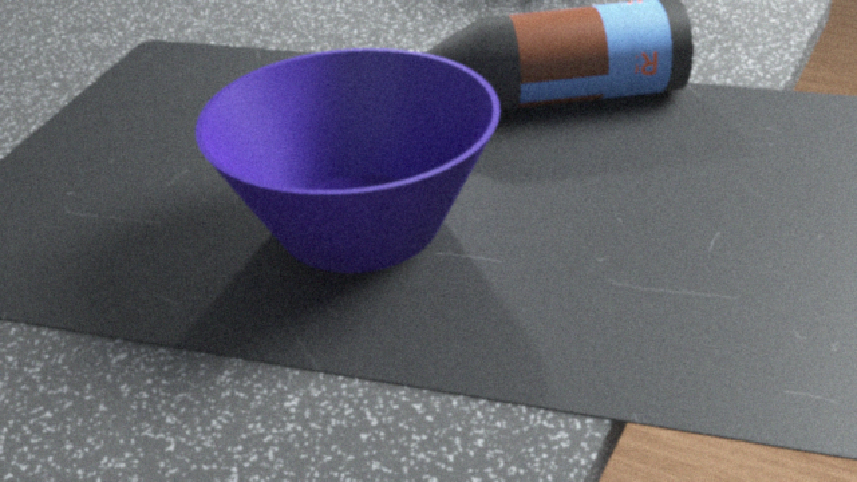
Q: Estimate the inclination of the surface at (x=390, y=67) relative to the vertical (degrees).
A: 25°
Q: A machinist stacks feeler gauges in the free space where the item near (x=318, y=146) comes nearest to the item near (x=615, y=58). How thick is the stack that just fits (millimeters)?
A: 52 mm
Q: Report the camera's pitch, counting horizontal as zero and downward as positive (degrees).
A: 35°
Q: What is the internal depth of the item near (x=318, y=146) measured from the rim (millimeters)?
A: 69 mm
